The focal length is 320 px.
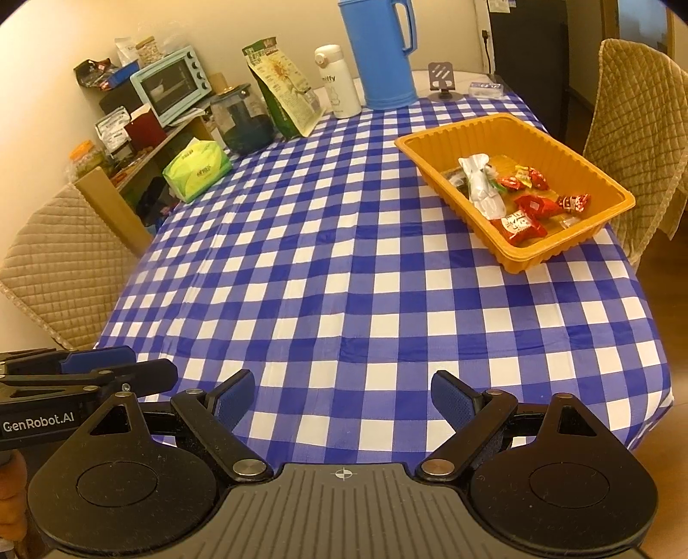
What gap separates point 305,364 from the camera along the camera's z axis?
1.041 feet

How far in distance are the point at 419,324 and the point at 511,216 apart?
0.164 meters

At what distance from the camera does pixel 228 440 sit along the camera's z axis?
6.5 centimetres

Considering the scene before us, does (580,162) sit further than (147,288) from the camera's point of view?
No

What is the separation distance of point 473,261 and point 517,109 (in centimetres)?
49.8

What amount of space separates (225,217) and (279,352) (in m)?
0.311

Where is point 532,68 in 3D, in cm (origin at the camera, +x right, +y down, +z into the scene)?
(65.6, -79.6, 75.6)

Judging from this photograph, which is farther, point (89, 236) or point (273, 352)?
point (89, 236)

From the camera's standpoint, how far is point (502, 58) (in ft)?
2.529

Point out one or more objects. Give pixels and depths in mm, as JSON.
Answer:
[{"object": "orange snack tray", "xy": [559, 241], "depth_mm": 246}, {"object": "blue jug", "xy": [381, 52], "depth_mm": 559}]

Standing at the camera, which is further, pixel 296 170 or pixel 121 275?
pixel 121 275

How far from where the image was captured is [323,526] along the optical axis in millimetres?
42

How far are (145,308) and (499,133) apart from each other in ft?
2.103

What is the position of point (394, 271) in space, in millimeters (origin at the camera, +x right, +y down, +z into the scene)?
(58, -30, 362)

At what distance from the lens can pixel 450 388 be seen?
0.110 meters

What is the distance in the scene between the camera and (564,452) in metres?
0.053

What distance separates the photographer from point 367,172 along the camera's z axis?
50.1 centimetres

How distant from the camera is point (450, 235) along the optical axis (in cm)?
37.2
